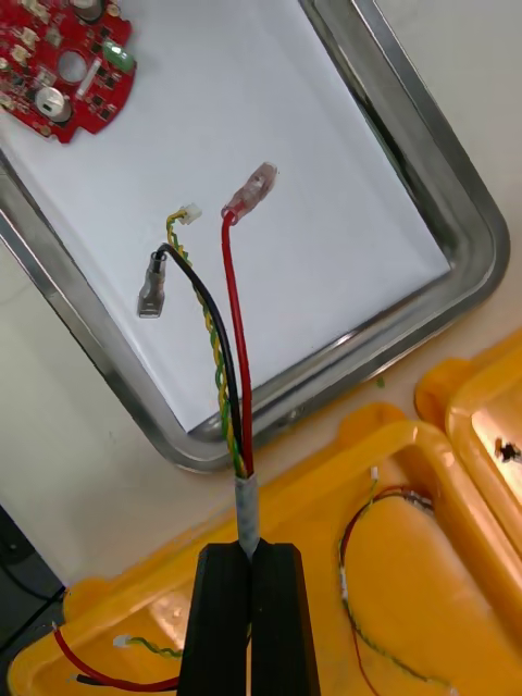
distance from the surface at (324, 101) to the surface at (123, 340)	20cm
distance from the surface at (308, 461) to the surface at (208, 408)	8cm
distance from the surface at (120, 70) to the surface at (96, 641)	40cm
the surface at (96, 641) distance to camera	32cm
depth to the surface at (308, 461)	30cm
